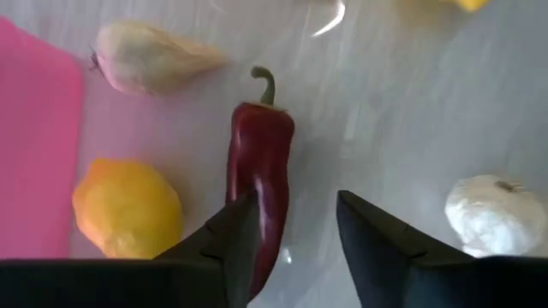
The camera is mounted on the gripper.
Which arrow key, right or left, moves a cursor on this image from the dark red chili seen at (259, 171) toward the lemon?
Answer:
left
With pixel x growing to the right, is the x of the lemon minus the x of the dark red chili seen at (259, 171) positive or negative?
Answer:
negative
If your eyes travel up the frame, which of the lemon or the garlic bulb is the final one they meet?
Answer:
the garlic bulb
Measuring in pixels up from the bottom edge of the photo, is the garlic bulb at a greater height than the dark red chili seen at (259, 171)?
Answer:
yes
